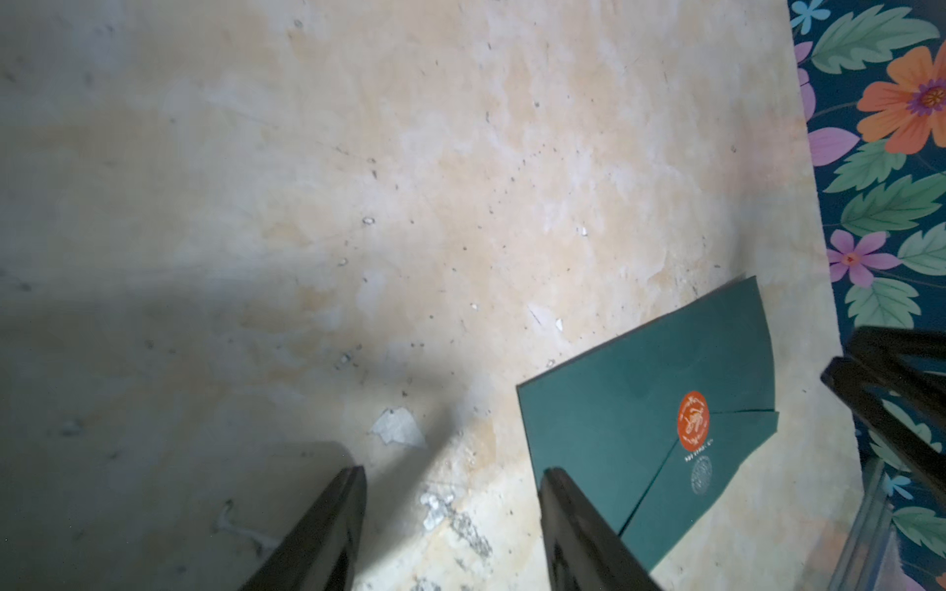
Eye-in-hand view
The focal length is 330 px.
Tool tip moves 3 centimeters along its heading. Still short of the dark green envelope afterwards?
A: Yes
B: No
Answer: A: Yes
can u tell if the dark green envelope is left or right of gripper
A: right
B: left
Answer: A: right
